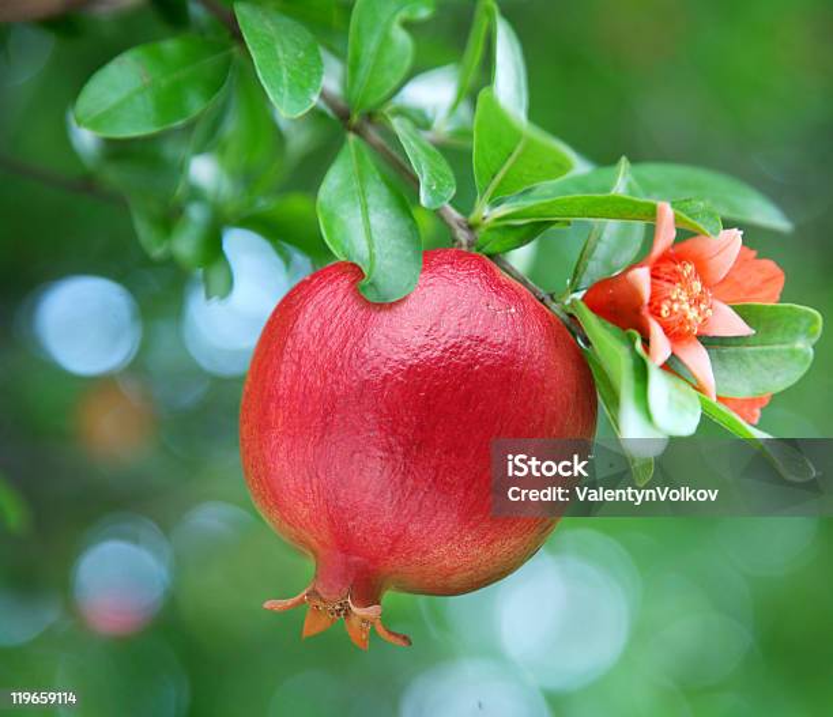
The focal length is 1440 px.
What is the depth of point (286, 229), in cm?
44.1
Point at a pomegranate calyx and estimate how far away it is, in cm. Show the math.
Location: (335, 612)
Edges: (267, 600), (410, 638)
Size in pixels = √((410 - 267)² + (638 - 600)²) = 148 px
Real size ≈ 3.3 cm
Distance = focal length · real size / size in pixels = 1440 · 3.3 / 148 = 32.1 cm
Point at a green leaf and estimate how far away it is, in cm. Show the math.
Location: (692, 189)
Edges: (575, 176), (790, 222)
Size in pixels = √((790 - 575)² + (222 - 176)²) = 220 px
Real size ≈ 6.2 cm
Distance = focal length · real size / size in pixels = 1440 · 6.2 / 220 = 40.6 cm
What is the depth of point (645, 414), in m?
0.288
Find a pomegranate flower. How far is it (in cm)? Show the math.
Location: (690, 299)
Edges: (600, 280), (753, 332)
Size in pixels = √((753 - 600)² + (332 - 280)²) = 162 px
Real size ≈ 3.5 cm
Distance = focal length · real size / size in pixels = 1440 · 3.5 / 162 = 31.1 cm
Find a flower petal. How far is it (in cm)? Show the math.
Location: (750, 280)
Edges: (712, 289), (783, 272)
Size in pixels = √((783 - 712)² + (289 - 272)²) = 73 px
Real size ≈ 1.7 cm
Distance = focal length · real size / size in pixels = 1440 · 1.7 / 73 = 33.5 cm
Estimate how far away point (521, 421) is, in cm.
30.5
